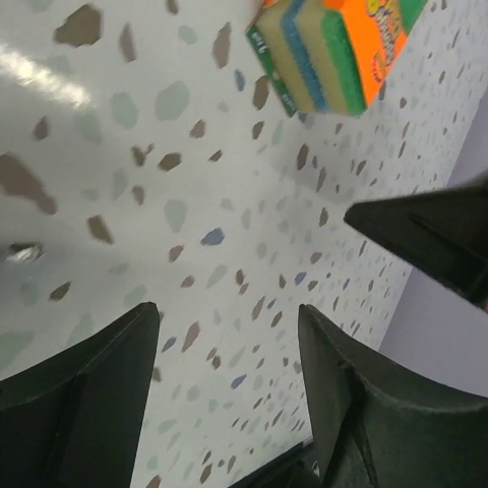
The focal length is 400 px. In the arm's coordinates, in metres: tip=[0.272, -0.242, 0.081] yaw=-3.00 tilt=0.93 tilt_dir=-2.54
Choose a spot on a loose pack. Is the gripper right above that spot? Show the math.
Loose pack: pixel (333, 51)
Going straight down, the gripper lands at: (117, 255)
Gap right in the picture ≈ 0.107 m
Gap up in the picture ≈ 0.087 m
Picture right, in the arm's axes = (cos(yaw), sin(yaw)) = (cos(-3.00), sin(-3.00)) = (-0.990, -0.141)
Picture up, in the arm's axes = (-sin(yaw), cos(yaw)) = (0.141, -0.990)
Move = gap right · picture right + gap up · picture up = 0.107 · (-0.990, -0.141) + 0.087 · (0.141, -0.990) = (-0.094, -0.101) m
Target = tip + move = (0.272, -0.242) + (-0.094, -0.101) = (0.178, -0.343) m
Length of the move = √((-0.094)² + (-0.101)²) = 0.138 m
Lined up (within 0.02 m)? 0.138 ≥ 0.02, so no
